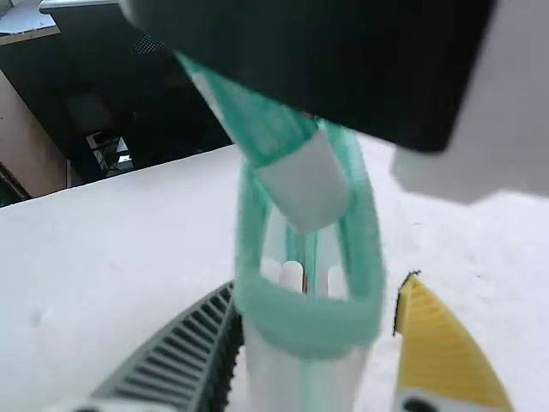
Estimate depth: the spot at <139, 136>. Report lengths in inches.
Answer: 25.6 in
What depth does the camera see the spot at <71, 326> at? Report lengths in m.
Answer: 0.334 m
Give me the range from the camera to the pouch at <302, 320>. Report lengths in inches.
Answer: 3.6 in
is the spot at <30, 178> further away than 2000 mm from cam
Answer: no
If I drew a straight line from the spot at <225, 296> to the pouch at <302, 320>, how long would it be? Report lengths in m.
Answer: 0.033 m
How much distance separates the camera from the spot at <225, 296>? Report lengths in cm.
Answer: 11.6 cm
